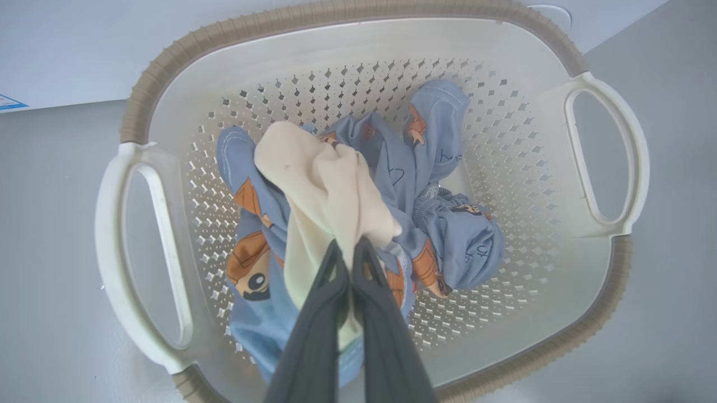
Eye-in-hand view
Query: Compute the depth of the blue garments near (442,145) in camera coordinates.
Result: 23.4 cm
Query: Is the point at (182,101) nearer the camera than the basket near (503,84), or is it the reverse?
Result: the point at (182,101)
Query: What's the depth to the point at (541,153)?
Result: 22.0 cm
